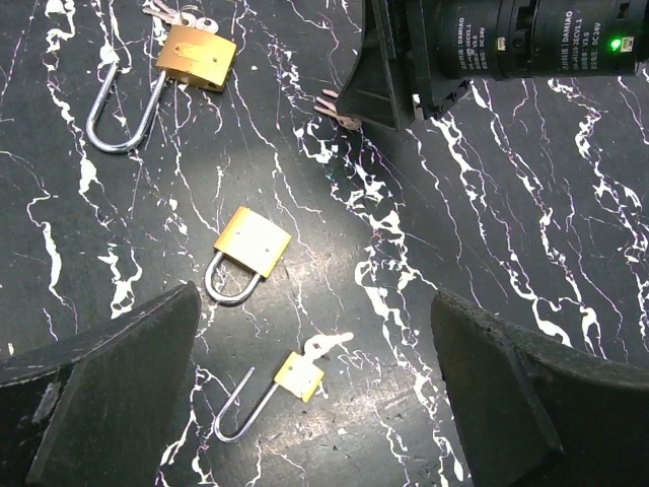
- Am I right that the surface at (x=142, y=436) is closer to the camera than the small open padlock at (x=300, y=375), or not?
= yes
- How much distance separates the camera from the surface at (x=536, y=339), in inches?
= 3.7
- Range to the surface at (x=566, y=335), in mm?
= 358
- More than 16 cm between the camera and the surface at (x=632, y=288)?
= yes
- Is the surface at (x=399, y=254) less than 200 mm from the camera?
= no
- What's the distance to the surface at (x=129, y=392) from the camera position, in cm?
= 9.6
